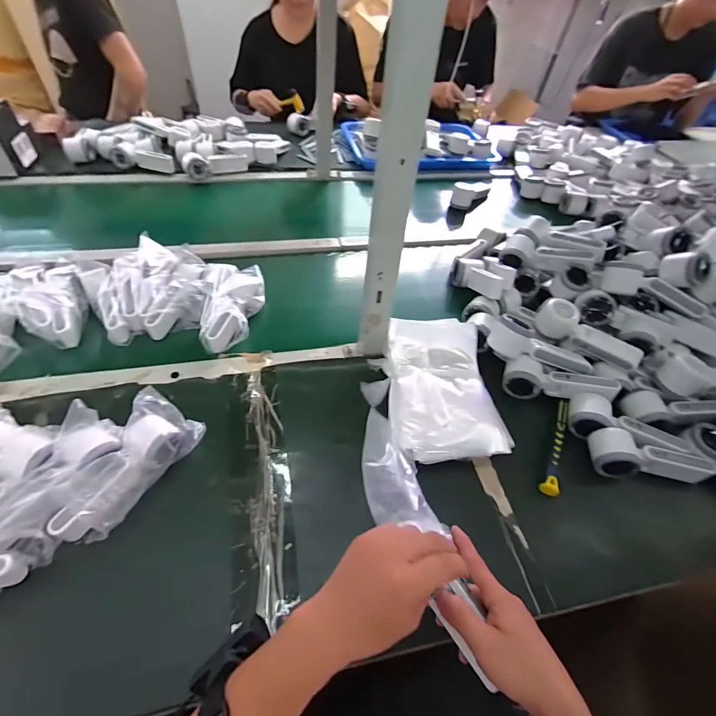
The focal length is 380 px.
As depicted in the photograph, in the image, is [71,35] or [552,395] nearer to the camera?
[552,395]

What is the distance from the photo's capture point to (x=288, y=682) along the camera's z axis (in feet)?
0.974

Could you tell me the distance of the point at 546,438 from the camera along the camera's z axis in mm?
567

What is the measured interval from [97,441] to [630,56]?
2.054 m

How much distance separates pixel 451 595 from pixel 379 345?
1.210 feet

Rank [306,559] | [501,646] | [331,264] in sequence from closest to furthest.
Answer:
1. [501,646]
2. [306,559]
3. [331,264]

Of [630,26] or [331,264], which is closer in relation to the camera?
[331,264]

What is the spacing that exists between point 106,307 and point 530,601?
2.508 ft

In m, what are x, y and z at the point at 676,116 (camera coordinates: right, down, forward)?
(1.272, -0.965, 1.532)

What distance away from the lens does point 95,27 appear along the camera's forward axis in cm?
129.0

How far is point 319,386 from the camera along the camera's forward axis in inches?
23.91

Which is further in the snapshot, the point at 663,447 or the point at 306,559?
the point at 663,447

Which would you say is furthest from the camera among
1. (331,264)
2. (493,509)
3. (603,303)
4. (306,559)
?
(331,264)

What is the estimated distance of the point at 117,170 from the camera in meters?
1.054

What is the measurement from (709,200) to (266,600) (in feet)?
4.466

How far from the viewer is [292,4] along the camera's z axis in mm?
1228

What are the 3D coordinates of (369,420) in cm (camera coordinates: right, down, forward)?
(1.3, 7.4, 45.5)

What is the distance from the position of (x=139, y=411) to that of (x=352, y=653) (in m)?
0.375

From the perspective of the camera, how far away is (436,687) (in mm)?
538

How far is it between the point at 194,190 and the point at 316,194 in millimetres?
343

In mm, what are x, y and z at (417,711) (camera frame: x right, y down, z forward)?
(81, 482, 524)

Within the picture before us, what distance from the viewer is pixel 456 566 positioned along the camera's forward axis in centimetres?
30.7

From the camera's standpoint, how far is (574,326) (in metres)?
0.639
